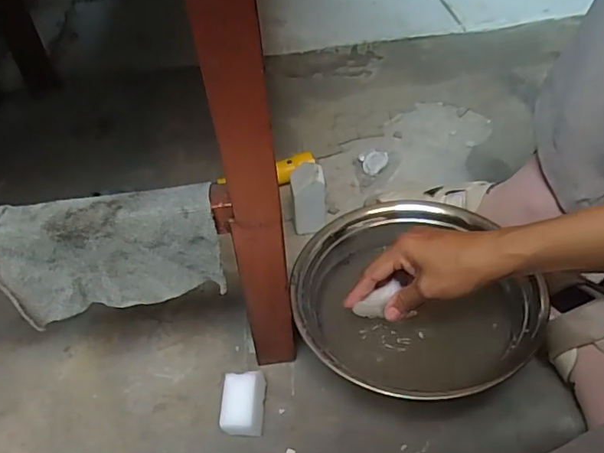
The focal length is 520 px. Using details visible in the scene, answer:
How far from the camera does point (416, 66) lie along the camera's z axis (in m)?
0.929

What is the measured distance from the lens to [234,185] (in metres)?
0.361

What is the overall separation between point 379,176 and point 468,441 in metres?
0.365

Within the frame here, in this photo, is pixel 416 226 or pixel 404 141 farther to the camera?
pixel 404 141

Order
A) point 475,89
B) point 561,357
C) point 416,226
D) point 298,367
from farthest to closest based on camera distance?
point 475,89 > point 416,226 > point 298,367 > point 561,357

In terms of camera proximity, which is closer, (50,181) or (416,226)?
(416,226)

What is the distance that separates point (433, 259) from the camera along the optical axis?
431mm

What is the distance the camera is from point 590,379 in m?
0.443

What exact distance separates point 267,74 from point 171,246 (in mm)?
571

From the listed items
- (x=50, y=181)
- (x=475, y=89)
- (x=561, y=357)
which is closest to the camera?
(x=561, y=357)

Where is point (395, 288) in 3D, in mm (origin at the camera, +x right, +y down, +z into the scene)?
(87, 59, 479)

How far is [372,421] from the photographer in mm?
467

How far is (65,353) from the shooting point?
541 millimetres

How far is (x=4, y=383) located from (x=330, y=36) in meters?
0.826

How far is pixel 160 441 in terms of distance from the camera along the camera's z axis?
467 millimetres

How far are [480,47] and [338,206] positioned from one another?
1.624ft

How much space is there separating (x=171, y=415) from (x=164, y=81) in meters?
0.621

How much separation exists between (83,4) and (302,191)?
2.974ft

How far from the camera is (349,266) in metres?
0.558

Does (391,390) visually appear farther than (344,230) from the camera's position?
No

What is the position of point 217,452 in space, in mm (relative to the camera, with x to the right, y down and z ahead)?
(-76, 205, 455)

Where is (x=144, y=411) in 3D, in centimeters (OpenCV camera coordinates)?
(-15.2, 17.9, 48.8)

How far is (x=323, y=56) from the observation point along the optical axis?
0.966 m
